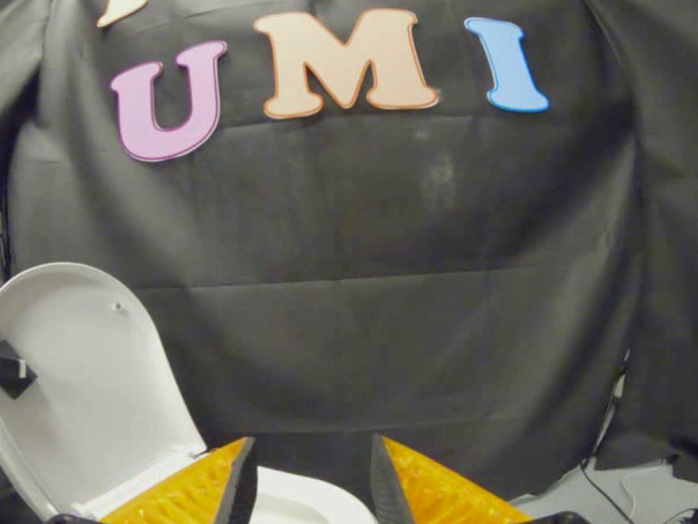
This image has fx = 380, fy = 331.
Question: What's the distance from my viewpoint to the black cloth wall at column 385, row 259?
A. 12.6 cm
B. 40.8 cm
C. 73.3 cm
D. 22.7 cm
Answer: C

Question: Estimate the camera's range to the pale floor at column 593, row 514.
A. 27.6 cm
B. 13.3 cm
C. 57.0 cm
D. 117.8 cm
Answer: C

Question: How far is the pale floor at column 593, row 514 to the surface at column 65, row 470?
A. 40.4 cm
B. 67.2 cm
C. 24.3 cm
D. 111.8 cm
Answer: D

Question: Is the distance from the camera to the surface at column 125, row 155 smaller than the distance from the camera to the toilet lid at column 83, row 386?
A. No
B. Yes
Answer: A

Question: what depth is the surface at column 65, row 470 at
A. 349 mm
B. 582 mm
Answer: A

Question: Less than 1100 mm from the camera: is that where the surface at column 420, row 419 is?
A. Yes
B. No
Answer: A

